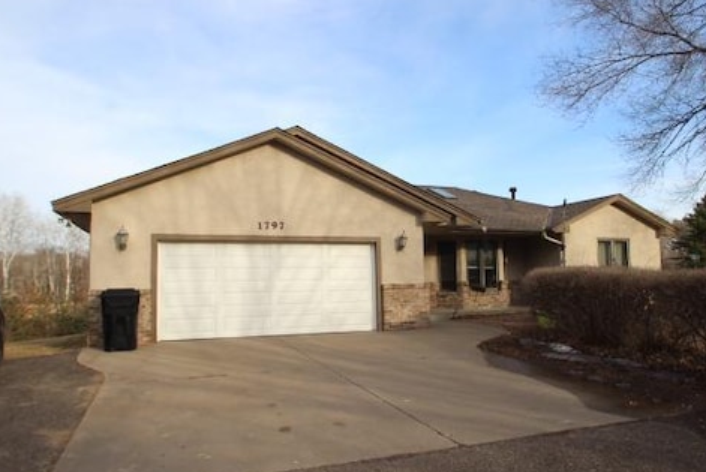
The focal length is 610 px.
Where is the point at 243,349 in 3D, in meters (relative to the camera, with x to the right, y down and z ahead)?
(-2.01, 2.10, 11.25)

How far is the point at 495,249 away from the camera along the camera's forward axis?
72.3 ft

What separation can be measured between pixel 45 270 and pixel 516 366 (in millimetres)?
54268

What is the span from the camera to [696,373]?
816cm

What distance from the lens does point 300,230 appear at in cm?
1363

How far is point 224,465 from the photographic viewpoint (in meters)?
4.94

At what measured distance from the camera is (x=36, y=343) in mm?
14250

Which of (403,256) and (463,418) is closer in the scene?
(463,418)

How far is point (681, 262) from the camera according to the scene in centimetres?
2926

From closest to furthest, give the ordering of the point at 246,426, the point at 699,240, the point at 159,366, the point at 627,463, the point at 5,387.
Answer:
the point at 627,463
the point at 246,426
the point at 5,387
the point at 159,366
the point at 699,240

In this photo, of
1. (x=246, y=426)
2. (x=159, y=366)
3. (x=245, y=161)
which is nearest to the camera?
(x=246, y=426)

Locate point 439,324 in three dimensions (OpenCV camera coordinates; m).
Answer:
(2.27, 2.30, 15.88)

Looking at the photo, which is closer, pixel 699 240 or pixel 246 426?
pixel 246 426

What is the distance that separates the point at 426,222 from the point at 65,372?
8959mm

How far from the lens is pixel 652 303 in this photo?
9.28m

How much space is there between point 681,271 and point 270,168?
8.42 meters

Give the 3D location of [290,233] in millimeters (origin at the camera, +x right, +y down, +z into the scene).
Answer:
(-1393, -68, 13532)

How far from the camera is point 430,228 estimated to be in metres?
18.8

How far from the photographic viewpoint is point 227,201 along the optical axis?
43.1ft

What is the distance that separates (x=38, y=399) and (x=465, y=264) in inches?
624

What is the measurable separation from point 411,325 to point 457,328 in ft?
4.04

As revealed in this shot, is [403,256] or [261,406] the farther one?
[403,256]

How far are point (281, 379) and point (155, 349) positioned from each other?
162 inches
